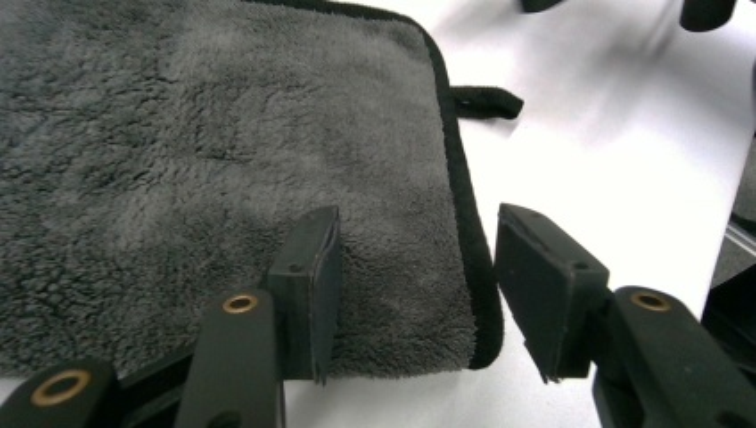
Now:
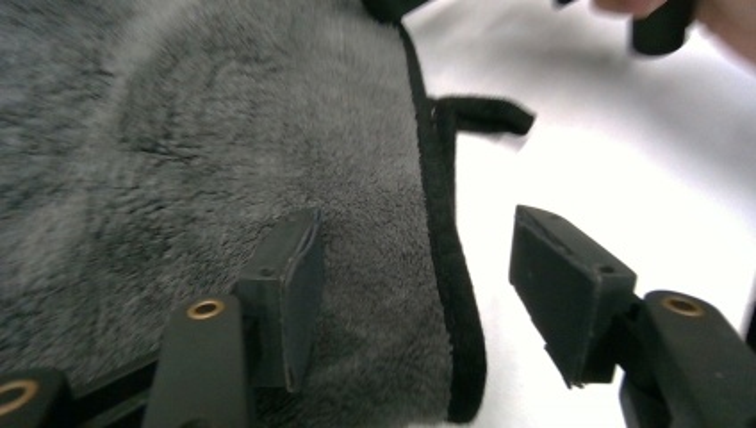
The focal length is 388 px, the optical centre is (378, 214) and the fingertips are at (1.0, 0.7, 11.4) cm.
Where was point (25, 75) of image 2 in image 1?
[100, 80]
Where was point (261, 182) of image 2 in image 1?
[307, 174]
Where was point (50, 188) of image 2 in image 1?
[133, 174]
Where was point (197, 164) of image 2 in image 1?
[252, 164]
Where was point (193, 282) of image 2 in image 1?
[249, 251]
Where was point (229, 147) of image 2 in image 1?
[277, 151]
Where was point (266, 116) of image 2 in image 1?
[309, 124]
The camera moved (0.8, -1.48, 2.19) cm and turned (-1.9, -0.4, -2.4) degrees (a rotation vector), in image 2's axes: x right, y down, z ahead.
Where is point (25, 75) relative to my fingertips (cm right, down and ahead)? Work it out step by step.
Same point in image 1: (100, 80)
Lens distortion: small
Without the rotation = (100, 80) rotated by (1.9, 0.4, 2.4) degrees = (107, 55)
Parallax in x = 107 - 25 = 82 px
Pixels from centre = 107 - 378 = -271 px
Depth = (focal length * move right - pixels from centre * move ahead) / parallax = (388 * 0.8 - (-271) * 2.19) / 82 = (310.4 - (-593.49)) / 82 = 903.89 / 82 = 11.0 cm
Right of the camera = (x - centre x) * depth / focal length = (25 - 378) * 11.0 / 388 = -10.0 cm
Down from the camera = (y - centre y) * depth / focal length = (75 - 214) * 11.0 / 388 = -3.9 cm
From the fingertips = (right, down, depth) - fingertips = (-10.0, -3.9, 11.0) - (1.0, 0.7, 11.4) = (-11.0, -4.6, -0.4) cm
Would the fingertips close on that exact spot? no
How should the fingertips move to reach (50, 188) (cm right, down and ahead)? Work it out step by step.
Same point in image 1: (133, 174)
Lens distortion: small
Without the rotation = (133, 174) rotated by (1.9, 0.4, 2.4) degrees = (138, 151)
Parallax in x = 138 - 50 = 88 px
Pixels from centre = 138 - 378 = -240 px
Depth = (focal length * move right - pixels from centre * move ahead) / parallax = (388 * 0.8 - (-240) * 2.19) / 88 = (310.4 - (-525.6)) / 88 = 836 / 88 = 9.5 cm
Right of the camera = (x - centre x) * depth / focal length = (50 - 378) * 9.5 / 388 = -8.0 cm
Down from the camera = (y - centre y) * depth / focal length = (188 - 214) * 9.5 / 388 = -0.6 cm
From the fingertips = (right, down, depth) - fingertips = (-8.0, -0.6, 9.5) - (1.0, 0.7, 11.4) = (-9.0, -1.3, -1.9) cm
Would the fingertips close on that exact spot? no
